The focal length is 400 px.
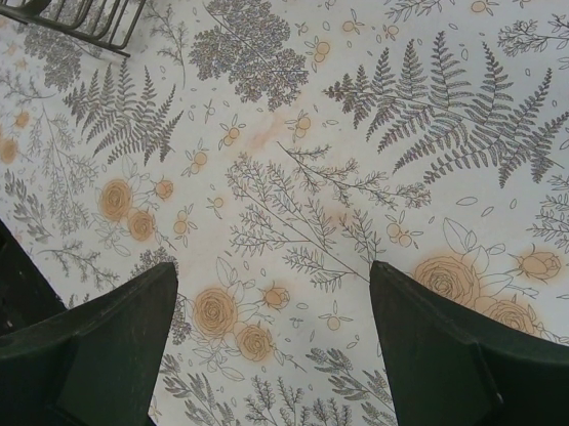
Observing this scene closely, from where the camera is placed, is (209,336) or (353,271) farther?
(209,336)

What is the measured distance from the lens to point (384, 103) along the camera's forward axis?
286 mm

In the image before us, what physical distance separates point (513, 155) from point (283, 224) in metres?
0.16

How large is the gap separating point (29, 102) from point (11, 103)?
0.03 meters

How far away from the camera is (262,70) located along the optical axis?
12.90 inches

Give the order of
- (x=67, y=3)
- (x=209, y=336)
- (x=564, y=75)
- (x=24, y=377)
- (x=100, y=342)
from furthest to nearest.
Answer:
(x=67, y=3) > (x=209, y=336) > (x=564, y=75) > (x=100, y=342) > (x=24, y=377)

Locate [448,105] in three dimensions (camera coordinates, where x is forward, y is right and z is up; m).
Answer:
(0.270, 0.109, 0.071)

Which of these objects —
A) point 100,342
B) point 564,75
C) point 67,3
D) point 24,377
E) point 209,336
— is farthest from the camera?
point 67,3

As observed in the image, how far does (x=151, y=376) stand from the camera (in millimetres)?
120

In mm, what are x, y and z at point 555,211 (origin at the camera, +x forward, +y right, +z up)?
(240, 160, 1)

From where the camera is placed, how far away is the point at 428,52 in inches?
10.99

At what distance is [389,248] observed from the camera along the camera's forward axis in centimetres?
27.3

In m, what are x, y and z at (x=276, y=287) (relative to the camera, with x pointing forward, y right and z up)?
(0.300, -0.006, -0.056)

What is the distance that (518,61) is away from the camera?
0.26m

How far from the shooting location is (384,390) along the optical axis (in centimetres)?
26.3

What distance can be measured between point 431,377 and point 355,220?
195 millimetres

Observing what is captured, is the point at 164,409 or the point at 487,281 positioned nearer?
the point at 487,281

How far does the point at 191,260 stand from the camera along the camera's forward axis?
0.33 metres

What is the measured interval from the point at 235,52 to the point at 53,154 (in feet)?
0.73

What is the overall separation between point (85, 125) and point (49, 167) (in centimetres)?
6.2

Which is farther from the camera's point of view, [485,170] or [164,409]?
[164,409]

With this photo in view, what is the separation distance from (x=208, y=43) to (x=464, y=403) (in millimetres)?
347

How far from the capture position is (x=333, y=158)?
0.970 ft
